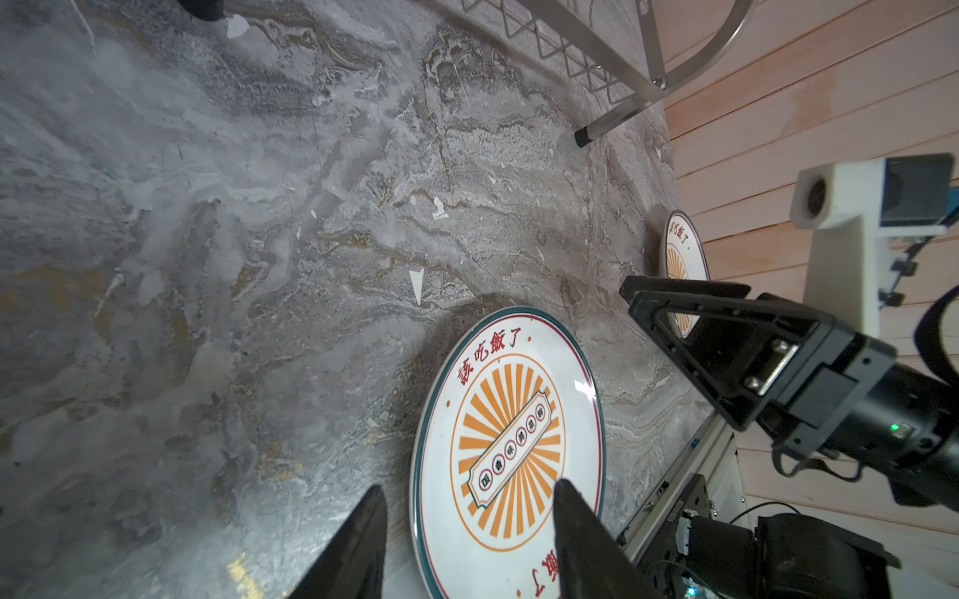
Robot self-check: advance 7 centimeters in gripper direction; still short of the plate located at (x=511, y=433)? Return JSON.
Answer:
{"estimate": true}
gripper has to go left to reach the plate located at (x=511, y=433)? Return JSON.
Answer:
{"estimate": false}
